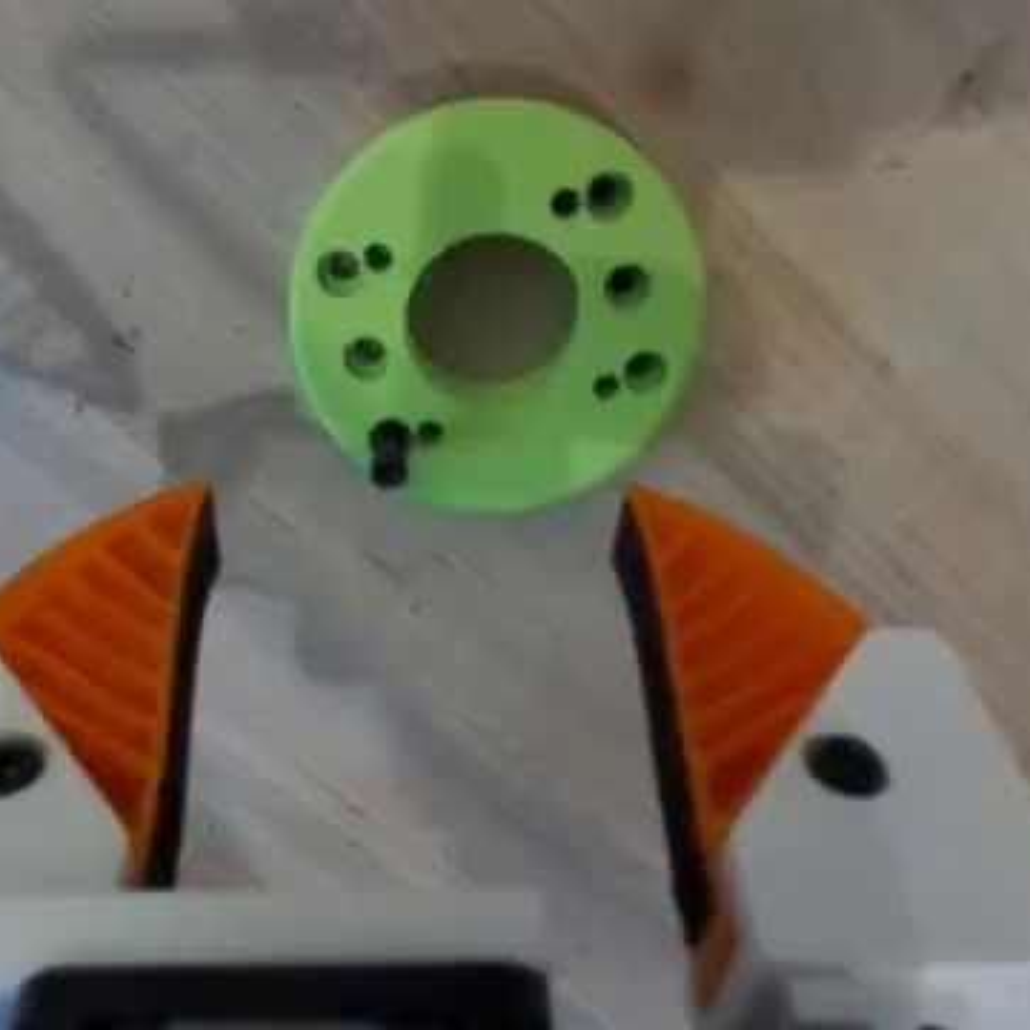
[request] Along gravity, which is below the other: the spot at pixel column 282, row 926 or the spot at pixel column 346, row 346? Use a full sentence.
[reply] Of the spot at pixel column 282, row 926 and the spot at pixel column 346, row 346, the spot at pixel column 346, row 346 is lower.
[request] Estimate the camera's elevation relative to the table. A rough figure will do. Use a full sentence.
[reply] The camera is 24 cm above the table.
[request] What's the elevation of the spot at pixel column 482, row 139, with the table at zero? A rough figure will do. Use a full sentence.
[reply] The spot at pixel column 482, row 139 is 2 cm above the table.
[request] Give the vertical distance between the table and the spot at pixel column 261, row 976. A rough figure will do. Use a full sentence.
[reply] The spot at pixel column 261, row 976 is 18 cm above the table.
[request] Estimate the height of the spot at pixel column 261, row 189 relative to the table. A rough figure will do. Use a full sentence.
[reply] Relative to the table, the height of the spot at pixel column 261, row 189 is 0 cm.
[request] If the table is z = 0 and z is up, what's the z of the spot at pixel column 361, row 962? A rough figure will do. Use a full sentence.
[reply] Relative to the table, the height of the spot at pixel column 361, row 962 is 18 cm.
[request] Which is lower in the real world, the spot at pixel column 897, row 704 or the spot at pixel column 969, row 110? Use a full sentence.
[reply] The one that's lower is the spot at pixel column 969, row 110.
